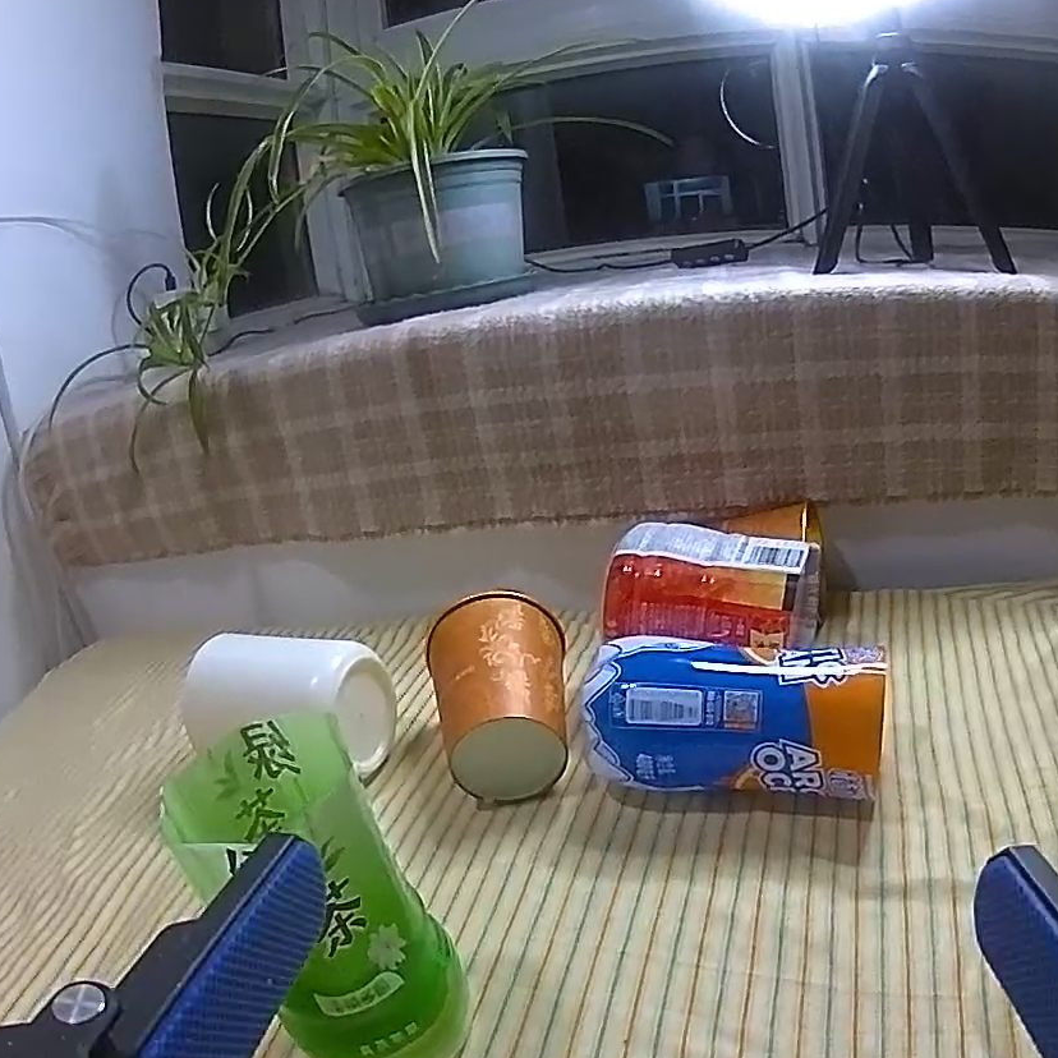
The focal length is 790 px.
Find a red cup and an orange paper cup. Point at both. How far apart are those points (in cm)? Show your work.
Red cup: pixel (714, 582), depth ≈ 36.4 cm
Orange paper cup: pixel (497, 690), depth ≈ 33.8 cm
Gap in the image plane ≈ 10.8 cm
Depth gap = 36.4 − 33.8 = 2.6 cm
Distance = √(gap in the image plane² + depth gap²) = √(10.8² + 2.6²) = 11.1 cm
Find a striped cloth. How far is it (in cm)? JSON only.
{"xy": [766, 1001], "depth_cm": 24.0}
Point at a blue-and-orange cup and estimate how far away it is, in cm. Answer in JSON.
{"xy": [740, 726], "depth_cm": 30.4}
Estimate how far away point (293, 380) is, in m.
0.472
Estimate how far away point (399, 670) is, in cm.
46.0
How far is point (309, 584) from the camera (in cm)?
55.1
